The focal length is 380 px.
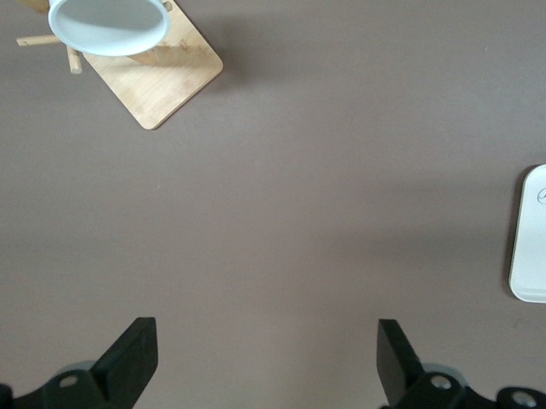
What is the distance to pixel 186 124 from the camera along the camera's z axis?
59.4cm

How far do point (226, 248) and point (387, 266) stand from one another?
0.866ft

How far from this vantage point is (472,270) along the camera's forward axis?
58.9 centimetres

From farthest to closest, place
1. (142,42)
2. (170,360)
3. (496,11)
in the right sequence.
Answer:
(170,360) → (496,11) → (142,42)

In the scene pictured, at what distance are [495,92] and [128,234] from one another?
62.1 centimetres

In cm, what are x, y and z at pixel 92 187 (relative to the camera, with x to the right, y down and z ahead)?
(-29.4, -2.9, 62.4)

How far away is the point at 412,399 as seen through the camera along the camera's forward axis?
100 millimetres

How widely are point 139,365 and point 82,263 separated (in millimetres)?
576

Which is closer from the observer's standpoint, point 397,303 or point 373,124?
point 373,124

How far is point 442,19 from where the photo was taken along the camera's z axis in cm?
53.6

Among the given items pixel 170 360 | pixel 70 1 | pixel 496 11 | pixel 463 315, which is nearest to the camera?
pixel 70 1

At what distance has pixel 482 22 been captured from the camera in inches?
20.94

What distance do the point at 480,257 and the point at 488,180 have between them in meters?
0.125

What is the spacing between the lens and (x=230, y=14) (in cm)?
56.2

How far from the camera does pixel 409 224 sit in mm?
587

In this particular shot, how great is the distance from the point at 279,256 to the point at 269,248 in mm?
21

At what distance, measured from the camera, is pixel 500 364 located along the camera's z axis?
608 mm

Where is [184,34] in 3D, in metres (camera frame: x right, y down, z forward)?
(-0.133, -0.256, 0.563)

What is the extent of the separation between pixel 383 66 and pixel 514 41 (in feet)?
0.641

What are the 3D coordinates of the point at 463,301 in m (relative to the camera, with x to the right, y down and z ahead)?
(0.310, 0.158, 0.598)

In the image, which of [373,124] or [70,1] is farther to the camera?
[373,124]

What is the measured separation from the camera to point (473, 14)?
0.531 meters

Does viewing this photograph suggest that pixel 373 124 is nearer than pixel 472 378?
Yes
